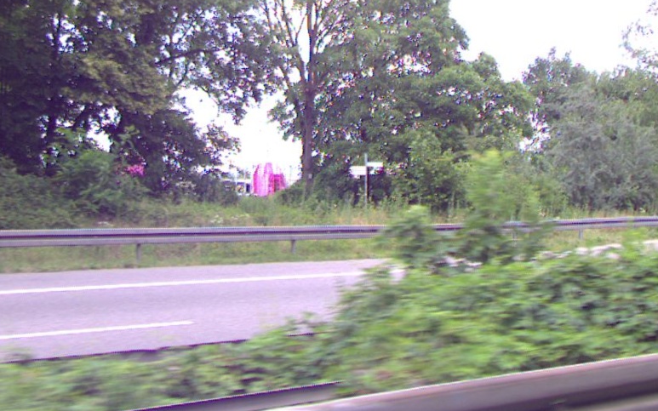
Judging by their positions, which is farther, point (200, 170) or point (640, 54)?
point (640, 54)

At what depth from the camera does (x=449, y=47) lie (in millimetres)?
47829

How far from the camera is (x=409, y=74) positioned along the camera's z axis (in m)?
43.6

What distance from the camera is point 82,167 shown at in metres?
20.2

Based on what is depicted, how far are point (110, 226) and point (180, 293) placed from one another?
4990mm

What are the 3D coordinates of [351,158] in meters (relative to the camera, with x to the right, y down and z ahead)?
(0.99, -2.27, 42.51)

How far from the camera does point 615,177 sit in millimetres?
34476

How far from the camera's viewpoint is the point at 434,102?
4305 centimetres

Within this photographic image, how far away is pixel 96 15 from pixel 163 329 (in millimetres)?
20314

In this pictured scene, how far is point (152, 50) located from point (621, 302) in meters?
22.9

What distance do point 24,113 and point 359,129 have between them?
27.4 m

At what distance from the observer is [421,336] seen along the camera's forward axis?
3.67 m

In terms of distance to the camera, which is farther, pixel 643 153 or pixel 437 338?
pixel 643 153

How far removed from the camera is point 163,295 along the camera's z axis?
12313 mm

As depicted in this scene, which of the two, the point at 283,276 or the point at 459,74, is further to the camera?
the point at 459,74

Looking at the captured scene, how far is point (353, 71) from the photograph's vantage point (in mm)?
44267

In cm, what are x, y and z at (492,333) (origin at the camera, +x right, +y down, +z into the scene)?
(72, 55, 391)

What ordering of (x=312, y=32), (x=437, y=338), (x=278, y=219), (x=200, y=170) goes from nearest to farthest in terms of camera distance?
(x=437, y=338) < (x=278, y=219) < (x=200, y=170) < (x=312, y=32)

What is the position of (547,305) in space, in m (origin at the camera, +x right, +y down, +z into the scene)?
(1.07, 0.47, 4.38)

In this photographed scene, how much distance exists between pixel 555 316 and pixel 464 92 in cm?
4206

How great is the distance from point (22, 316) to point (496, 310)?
749cm

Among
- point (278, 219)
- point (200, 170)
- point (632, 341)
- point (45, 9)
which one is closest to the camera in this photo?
point (632, 341)

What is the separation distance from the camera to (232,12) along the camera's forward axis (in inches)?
967
